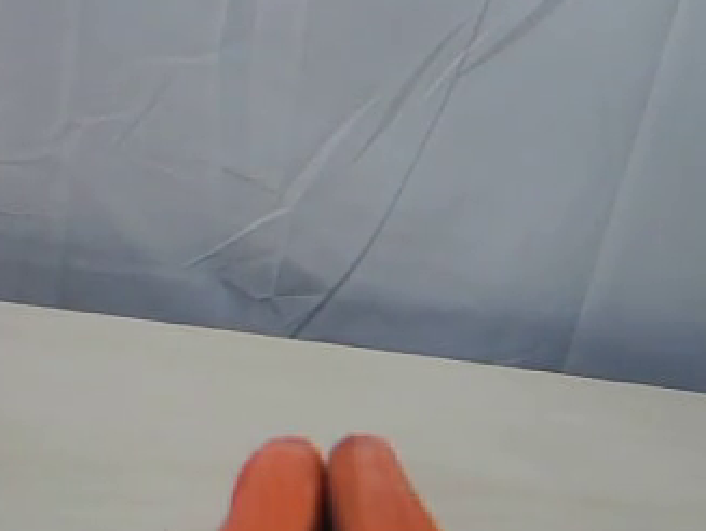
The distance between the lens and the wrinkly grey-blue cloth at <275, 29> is 67.6 cm.
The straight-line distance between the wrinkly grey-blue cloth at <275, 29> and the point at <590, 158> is 24.0 cm.
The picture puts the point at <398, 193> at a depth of 73.7 cm.
